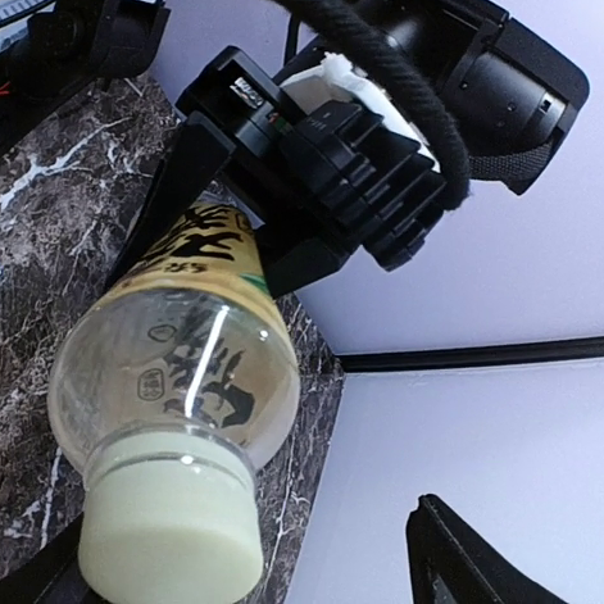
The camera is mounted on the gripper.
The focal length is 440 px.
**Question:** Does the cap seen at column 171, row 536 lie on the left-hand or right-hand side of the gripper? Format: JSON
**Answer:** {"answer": "left"}

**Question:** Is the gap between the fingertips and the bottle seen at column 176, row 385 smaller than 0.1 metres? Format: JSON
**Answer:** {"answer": true}

